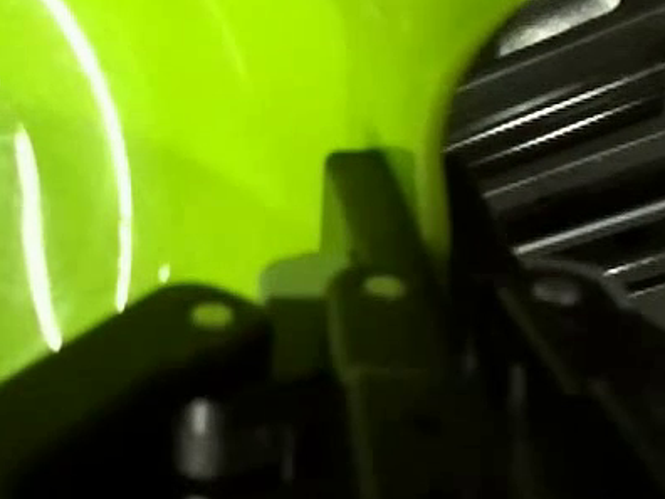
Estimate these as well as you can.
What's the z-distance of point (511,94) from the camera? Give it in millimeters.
436 mm.
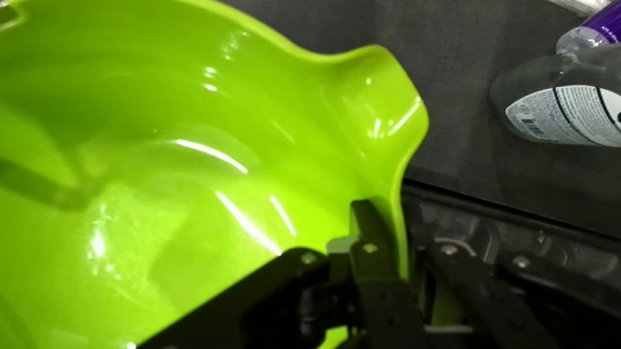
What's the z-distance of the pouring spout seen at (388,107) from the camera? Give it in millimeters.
181 mm.
